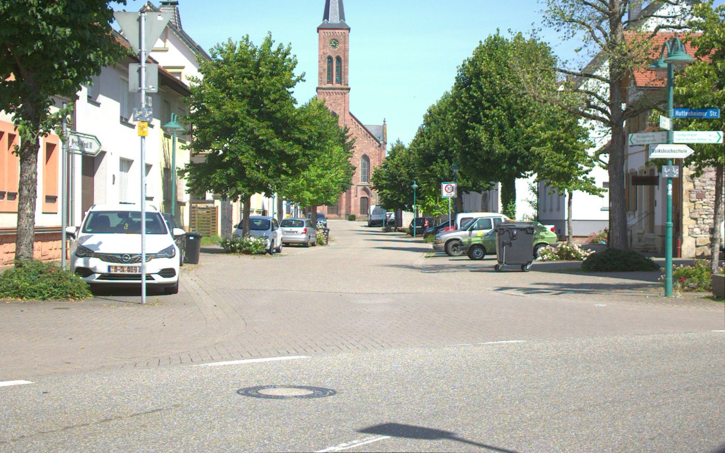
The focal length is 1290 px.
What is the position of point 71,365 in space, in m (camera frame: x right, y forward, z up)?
(-2.60, 11.66, -1.29)

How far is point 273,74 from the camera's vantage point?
51.0 m

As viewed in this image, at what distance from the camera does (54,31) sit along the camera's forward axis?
746 inches

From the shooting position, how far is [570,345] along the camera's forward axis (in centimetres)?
1412

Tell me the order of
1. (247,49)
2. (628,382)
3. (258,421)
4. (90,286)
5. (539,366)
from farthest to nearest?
(247,49) → (90,286) → (539,366) → (628,382) → (258,421)

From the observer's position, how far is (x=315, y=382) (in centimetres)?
1090

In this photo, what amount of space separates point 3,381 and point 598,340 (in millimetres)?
6895

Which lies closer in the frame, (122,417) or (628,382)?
(122,417)

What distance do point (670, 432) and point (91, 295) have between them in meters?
12.7

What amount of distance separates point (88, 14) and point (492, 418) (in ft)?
40.5

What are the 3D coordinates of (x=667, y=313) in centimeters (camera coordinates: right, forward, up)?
(434, 1831, -129)

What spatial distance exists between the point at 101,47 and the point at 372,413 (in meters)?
12.4

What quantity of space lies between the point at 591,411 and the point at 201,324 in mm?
7602

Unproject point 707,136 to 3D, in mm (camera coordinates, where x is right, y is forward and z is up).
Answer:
(5870, 21831, 1435)

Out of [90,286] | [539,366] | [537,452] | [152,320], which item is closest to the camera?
[537,452]

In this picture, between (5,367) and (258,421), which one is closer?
(258,421)

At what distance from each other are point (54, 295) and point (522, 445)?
12313 mm

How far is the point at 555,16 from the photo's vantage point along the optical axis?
108 feet

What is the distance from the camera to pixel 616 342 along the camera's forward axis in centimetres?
1460

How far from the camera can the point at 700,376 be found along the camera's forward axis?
11535 mm

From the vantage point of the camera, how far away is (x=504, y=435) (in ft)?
27.9

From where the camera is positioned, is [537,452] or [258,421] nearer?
[537,452]

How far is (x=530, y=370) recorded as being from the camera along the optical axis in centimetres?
1184
